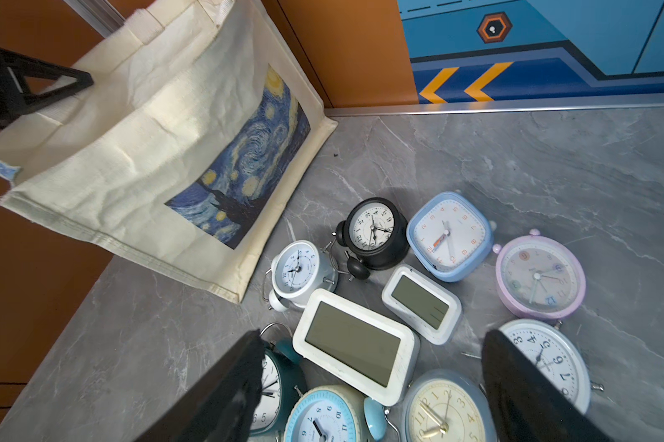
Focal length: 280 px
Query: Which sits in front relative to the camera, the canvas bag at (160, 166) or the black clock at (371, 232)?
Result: the canvas bag
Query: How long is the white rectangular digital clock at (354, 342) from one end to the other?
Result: about 5.6 inches
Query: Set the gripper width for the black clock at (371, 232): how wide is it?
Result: about 3.3 inches
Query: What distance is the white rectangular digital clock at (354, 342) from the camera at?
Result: about 12.3 inches
